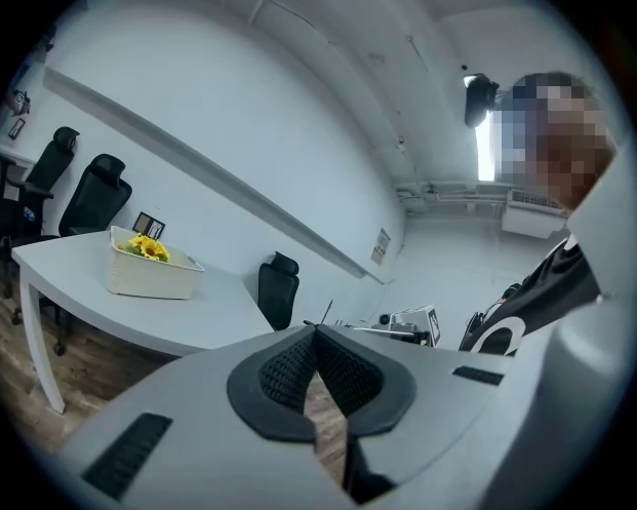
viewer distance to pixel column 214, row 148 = 0.85m.
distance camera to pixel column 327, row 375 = 0.09m.
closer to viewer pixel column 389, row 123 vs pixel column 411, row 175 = Pixel column 389, row 123.
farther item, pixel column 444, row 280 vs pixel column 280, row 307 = Pixel column 444, row 280.
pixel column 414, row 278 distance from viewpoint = 2.46m.
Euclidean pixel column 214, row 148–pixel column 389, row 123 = 1.80m.
